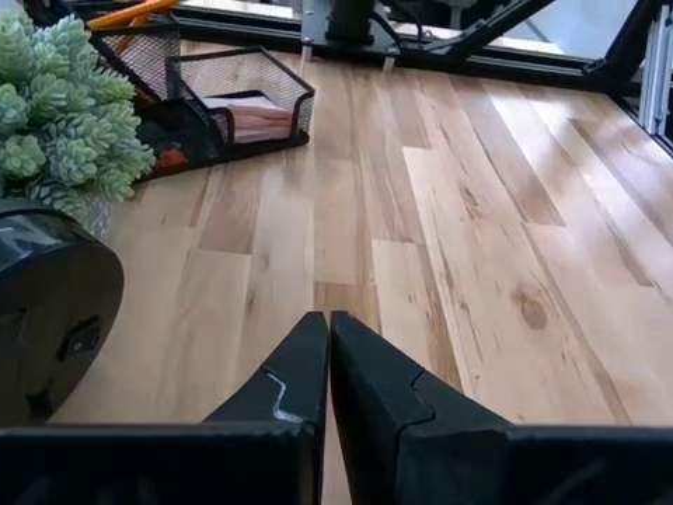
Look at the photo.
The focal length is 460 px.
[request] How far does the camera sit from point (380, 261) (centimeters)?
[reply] 33.6 centimeters.
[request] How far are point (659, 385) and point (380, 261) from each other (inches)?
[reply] 7.5 inches.
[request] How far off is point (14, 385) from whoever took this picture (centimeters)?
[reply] 16.3 centimeters.
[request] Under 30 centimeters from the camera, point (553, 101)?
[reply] No.
